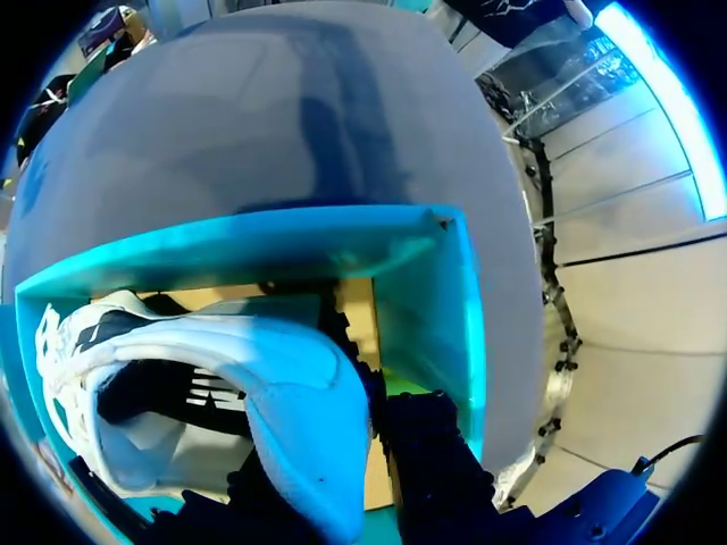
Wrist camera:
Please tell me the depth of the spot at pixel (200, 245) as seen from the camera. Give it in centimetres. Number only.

7.1

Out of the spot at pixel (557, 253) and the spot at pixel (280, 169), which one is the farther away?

spot at pixel (557, 253)

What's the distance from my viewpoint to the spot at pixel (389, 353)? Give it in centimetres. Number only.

18.3

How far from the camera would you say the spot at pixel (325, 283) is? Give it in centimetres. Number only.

20.7

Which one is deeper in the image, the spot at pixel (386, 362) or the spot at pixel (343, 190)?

spot at pixel (343, 190)

